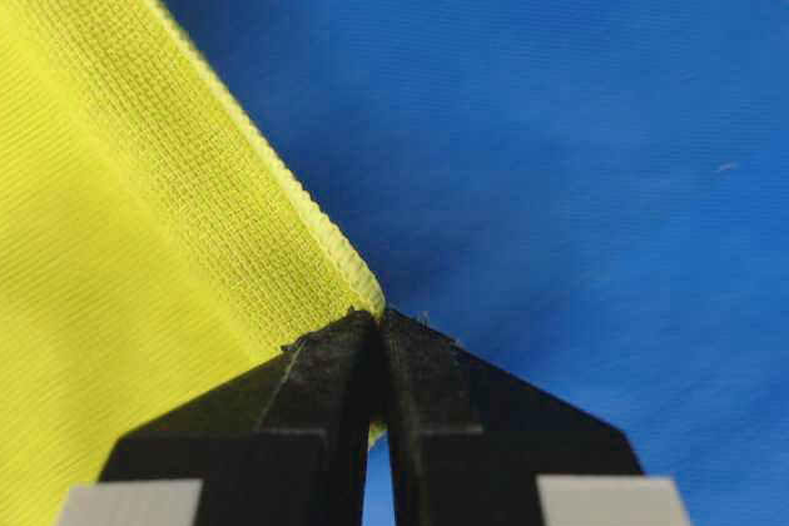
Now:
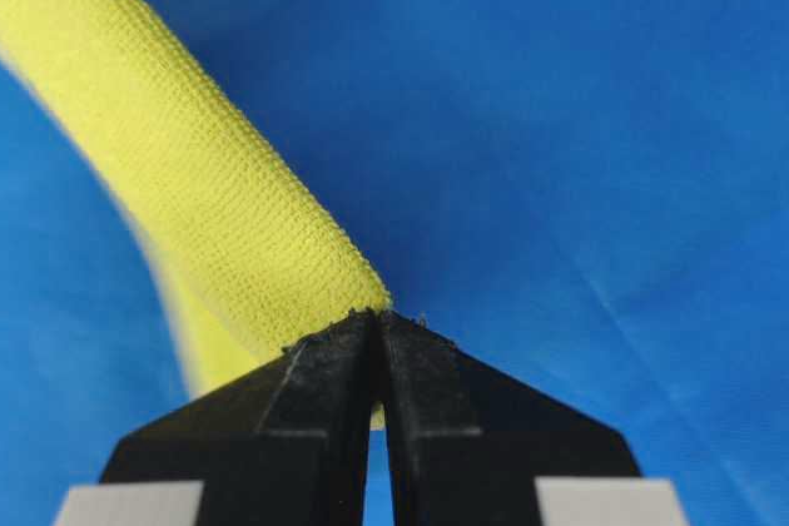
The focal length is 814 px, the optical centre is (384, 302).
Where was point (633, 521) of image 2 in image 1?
on the gripper
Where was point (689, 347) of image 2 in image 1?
hidden
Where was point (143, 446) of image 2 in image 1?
on the gripper
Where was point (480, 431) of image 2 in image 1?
on the gripper
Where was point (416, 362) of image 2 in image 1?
on the gripper
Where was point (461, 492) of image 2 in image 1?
on the gripper
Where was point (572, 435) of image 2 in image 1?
on the gripper
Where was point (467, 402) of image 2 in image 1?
on the gripper
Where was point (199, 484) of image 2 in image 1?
on the gripper
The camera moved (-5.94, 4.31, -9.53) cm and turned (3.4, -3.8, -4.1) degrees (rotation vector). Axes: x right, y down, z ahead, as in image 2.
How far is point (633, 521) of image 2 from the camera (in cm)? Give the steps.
In image 1: it moves with the camera, so can't triangulate
Estimated depth ≈ 7.8 cm
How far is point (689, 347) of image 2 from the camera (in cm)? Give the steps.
In image 1: hidden, so can't triangulate
Estimated depth ≈ 29.2 cm
